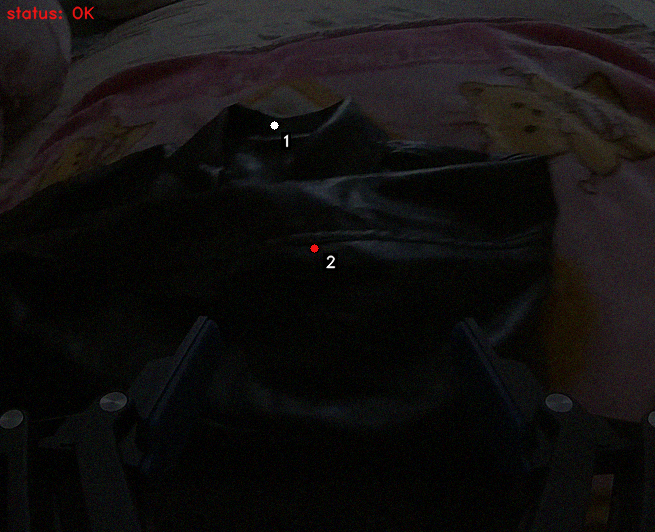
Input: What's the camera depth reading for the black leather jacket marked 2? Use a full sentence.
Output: Measured from the camera, the black leather jacket marked 2 is 0.198 m away.
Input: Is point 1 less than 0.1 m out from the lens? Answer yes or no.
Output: No.
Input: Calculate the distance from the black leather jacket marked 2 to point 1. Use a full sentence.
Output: Measured in 3D, the distance from the black leather jacket marked 2 to point 1 is 0.210 m.
